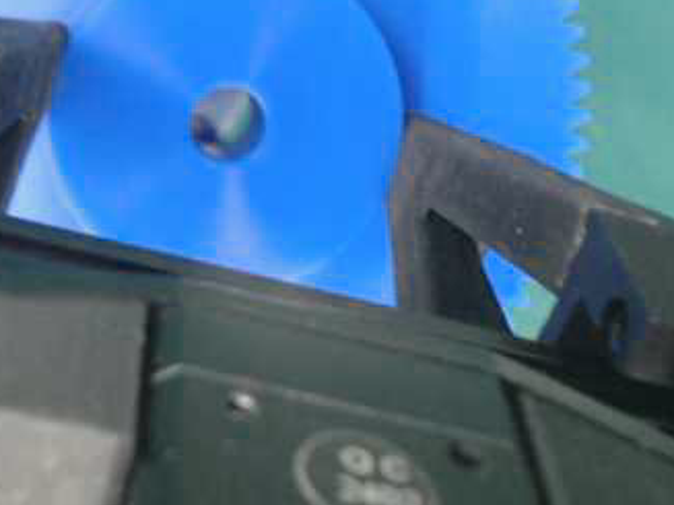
Work out how far the spot at column 433, row 231 is from the spot at column 66, row 392. Measure in centimetres.
8.9
Q: distance between the spot at column 648, row 147 and the spot at column 17, row 452 (centimetres)?
25.2
camera to the spot at column 130, row 93 distance pls
Measure in centimetres.
17.2
For my depth test, please say which of the spot at column 433, row 231 and the spot at column 46, row 405 is the farther object.
spot at column 433, row 231
Need depth of the spot at column 17, row 452 from the camera. Measure in centimetres.
8.8
